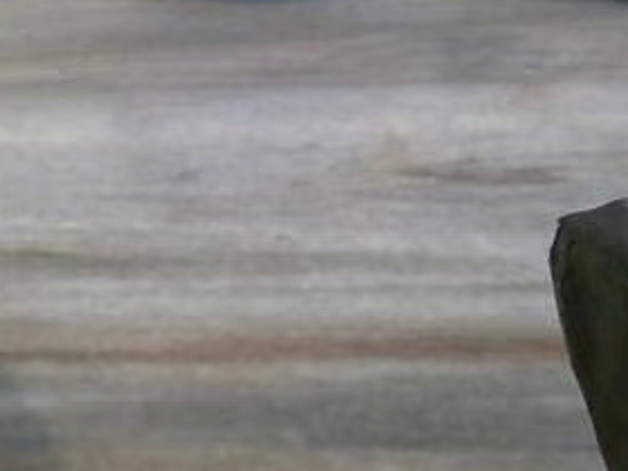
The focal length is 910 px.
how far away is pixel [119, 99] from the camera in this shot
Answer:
It's roughly 0.292 metres from the lens.
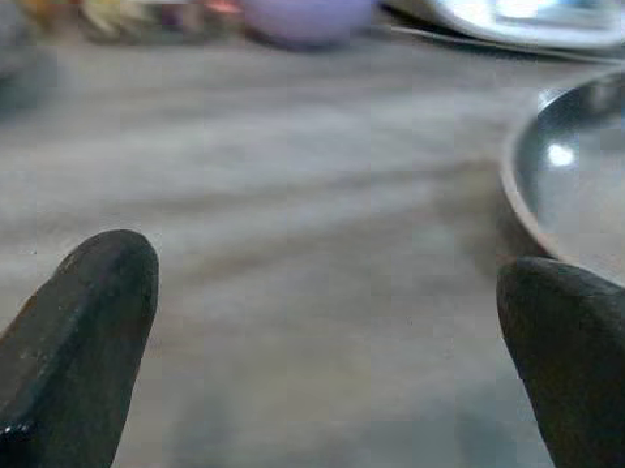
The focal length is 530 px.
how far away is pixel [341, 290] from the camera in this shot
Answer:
It's roughly 0.196 metres from the lens.
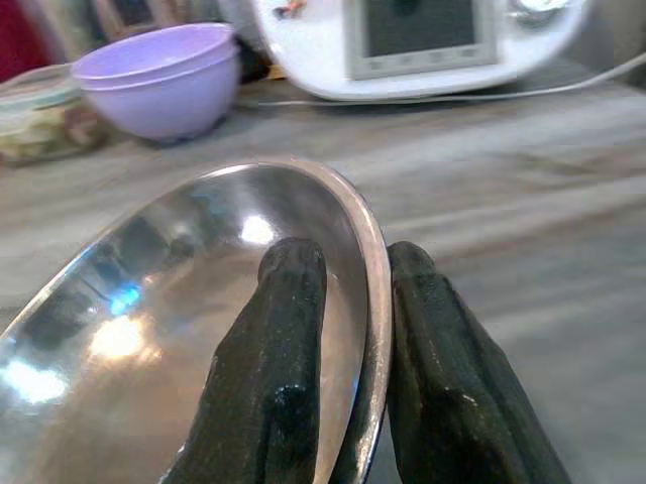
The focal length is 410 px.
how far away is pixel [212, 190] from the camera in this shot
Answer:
It's roughly 0.166 metres from the lens.
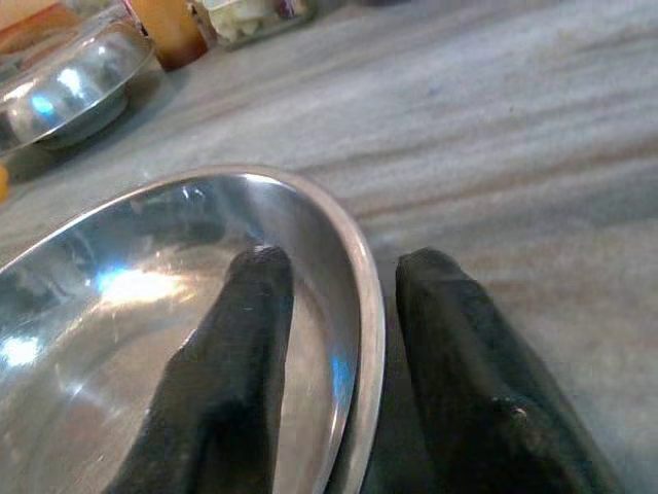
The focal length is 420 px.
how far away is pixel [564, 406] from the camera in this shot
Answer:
It's roughly 0.065 metres from the lens.
